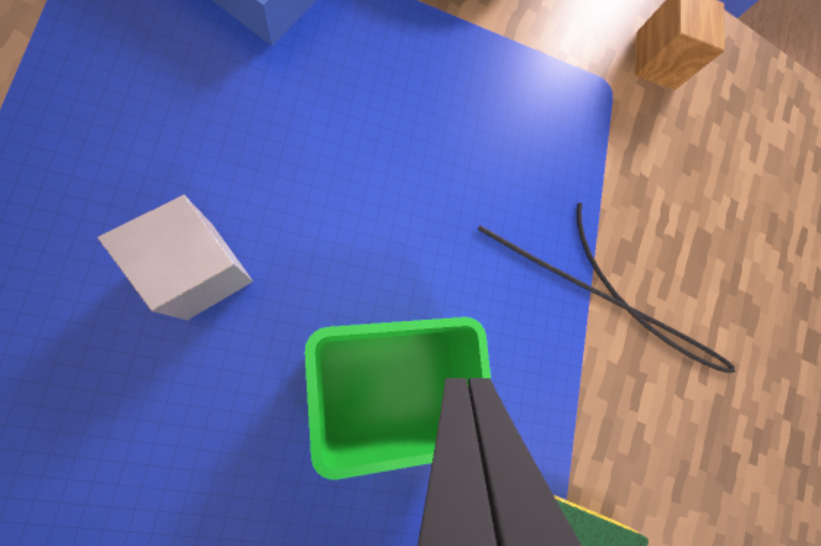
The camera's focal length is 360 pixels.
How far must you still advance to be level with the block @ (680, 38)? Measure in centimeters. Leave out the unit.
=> 30.1
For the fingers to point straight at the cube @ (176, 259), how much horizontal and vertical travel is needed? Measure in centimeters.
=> 15.3 to the left and 1.5 up
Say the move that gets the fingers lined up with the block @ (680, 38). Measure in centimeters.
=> 20.8 to the right and 16.6 up
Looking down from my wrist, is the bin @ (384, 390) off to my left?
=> yep
